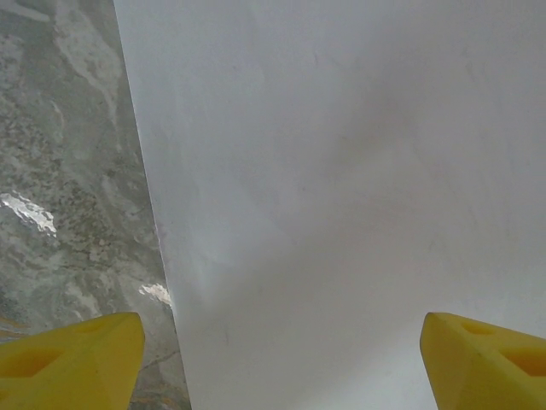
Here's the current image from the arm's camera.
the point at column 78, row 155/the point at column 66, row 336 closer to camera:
the point at column 66, row 336
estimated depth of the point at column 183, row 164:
4 inches
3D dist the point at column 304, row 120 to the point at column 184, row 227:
2 inches
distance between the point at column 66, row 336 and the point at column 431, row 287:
6 inches
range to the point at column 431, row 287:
6 inches
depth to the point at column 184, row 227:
4 inches
